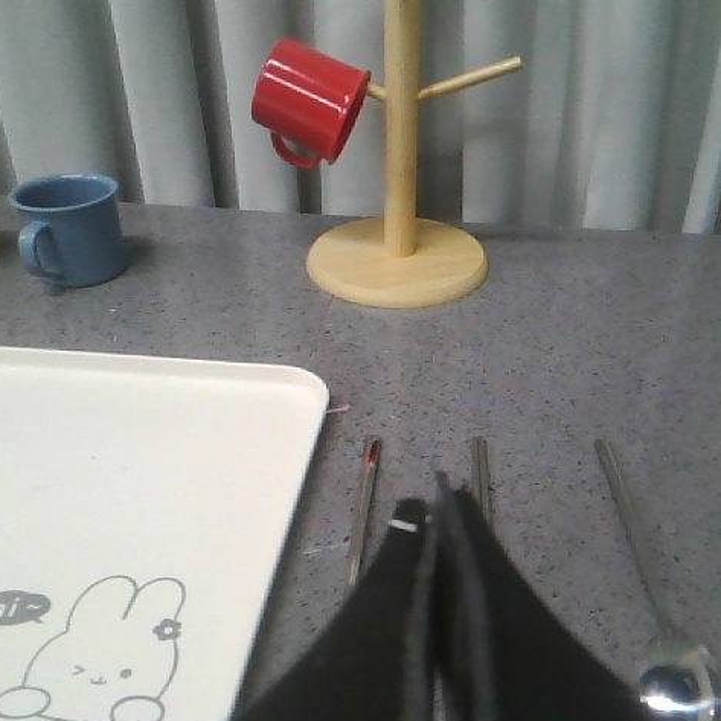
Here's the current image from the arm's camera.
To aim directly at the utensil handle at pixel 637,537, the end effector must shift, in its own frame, down.
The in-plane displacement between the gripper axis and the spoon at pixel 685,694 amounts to 0.102 m right and 0.169 m down.
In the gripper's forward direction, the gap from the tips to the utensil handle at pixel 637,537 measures 0.223 m.
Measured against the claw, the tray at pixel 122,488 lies left.
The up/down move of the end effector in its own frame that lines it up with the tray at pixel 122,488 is 0.136 m down.
